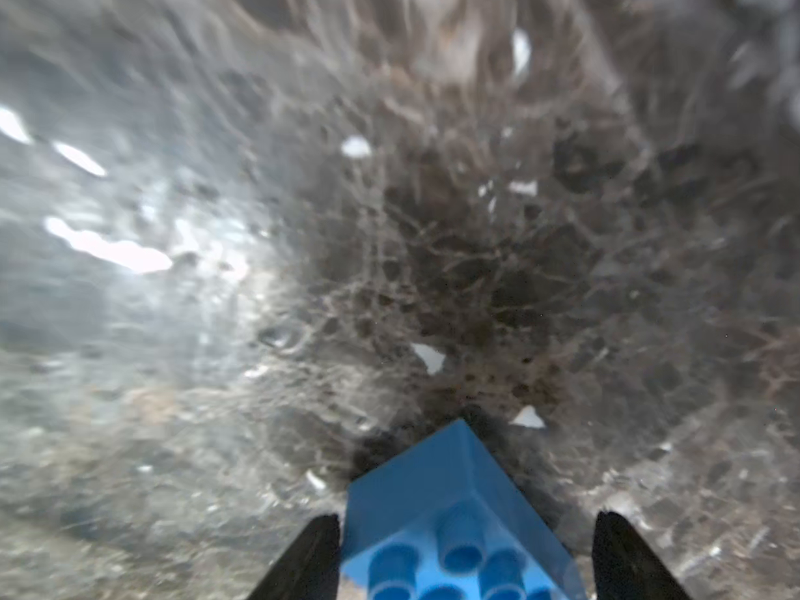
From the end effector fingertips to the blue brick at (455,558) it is 7 millimetres.
